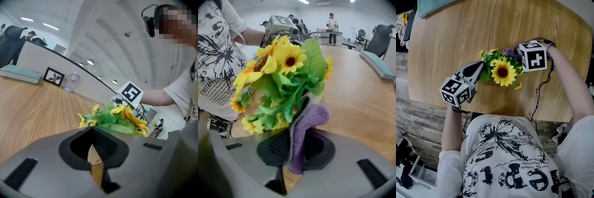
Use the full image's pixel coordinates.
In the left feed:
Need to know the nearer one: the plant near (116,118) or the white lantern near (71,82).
The plant, it seems.
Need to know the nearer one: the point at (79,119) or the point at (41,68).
The point at (79,119), it seems.
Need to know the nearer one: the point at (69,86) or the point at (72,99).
The point at (72,99), it seems.
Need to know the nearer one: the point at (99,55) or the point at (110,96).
The point at (110,96), it seems.
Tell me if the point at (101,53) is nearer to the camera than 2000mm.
no
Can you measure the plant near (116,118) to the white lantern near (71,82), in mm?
Close to 471mm.
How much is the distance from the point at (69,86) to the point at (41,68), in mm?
About 290mm.
